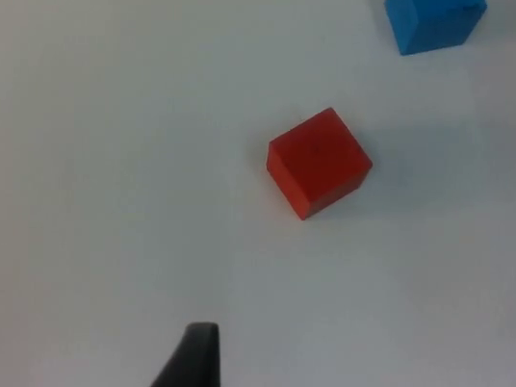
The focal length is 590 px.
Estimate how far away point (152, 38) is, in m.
0.47
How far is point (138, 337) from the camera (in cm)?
40.0
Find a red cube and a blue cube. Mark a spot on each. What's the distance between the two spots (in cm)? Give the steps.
Red cube: at (319, 162), depth: about 38.3 cm
Blue cube: at (434, 4), depth: about 41.6 cm
Offset across the image: about 14.1 cm
Depth offset = 41.6 - 38.3 = 3.3 cm
Total distance = sqrt(offset across the image^2 + depth offset^2) = sqrt(14.1^2 + 3.3^2) = 14.5 cm
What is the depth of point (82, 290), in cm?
41.0
